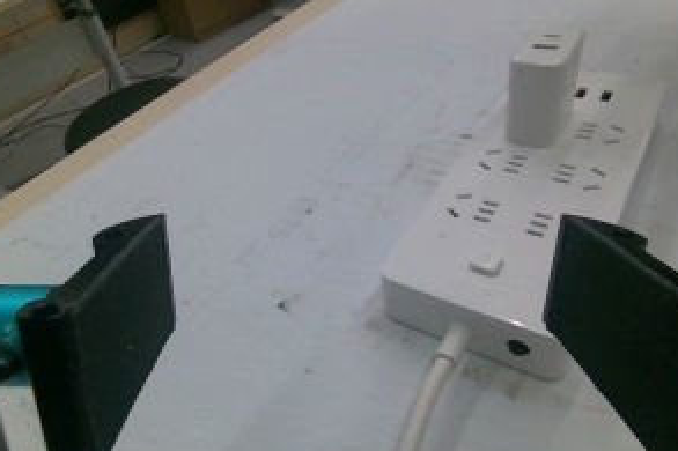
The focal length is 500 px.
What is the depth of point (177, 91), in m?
0.534
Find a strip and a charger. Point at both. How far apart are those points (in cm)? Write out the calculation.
Strip: pixel (531, 227), depth ≈ 23.7 cm
Charger: pixel (544, 86), depth ≈ 25.7 cm
Difference in the image plane ≈ 7.5 cm
Depth difference = 25.7 − 23.7 = 2.0 cm
Distance = √(difference in the image plane² + depth difference²) = √(7.5² + 2.0²) = 7.8 cm
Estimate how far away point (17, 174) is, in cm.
183.8
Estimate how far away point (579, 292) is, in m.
0.094
